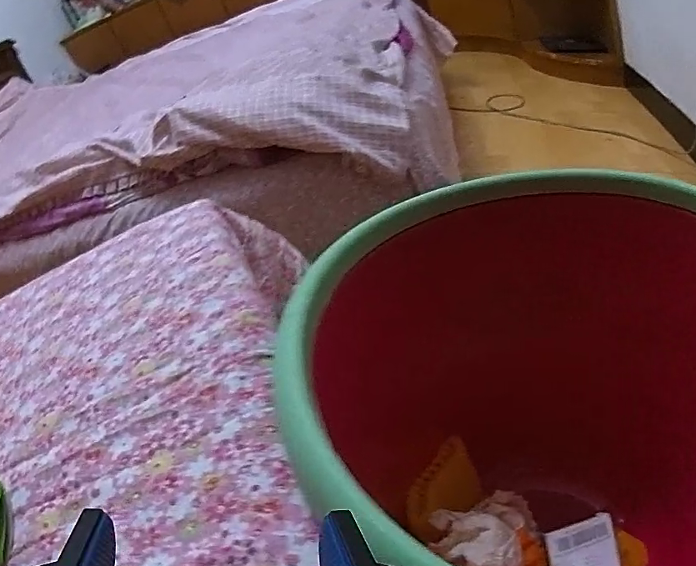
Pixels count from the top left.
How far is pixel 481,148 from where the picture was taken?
167.1 cm.

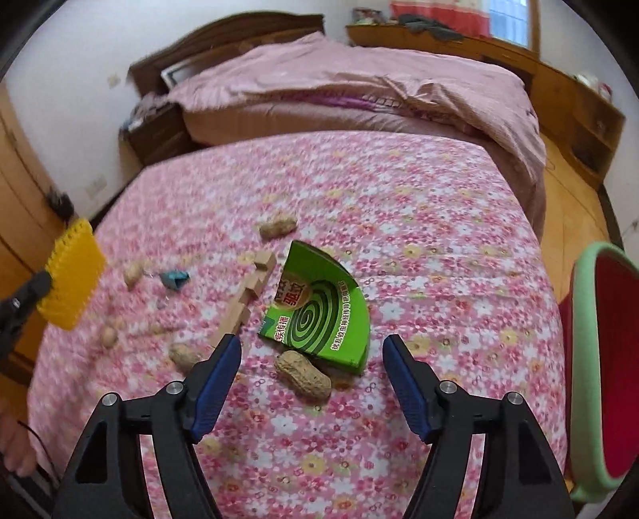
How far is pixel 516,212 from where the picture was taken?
16.5 cm.

